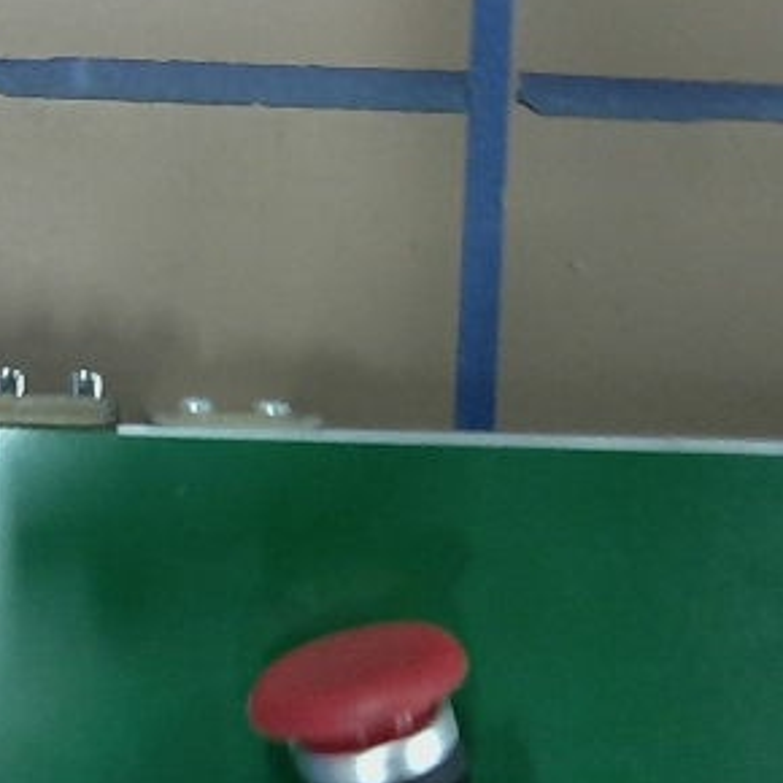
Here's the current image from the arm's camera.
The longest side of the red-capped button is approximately 0.04 metres.
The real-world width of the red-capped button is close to 0.02 metres.
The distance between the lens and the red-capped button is 0.24 metres.
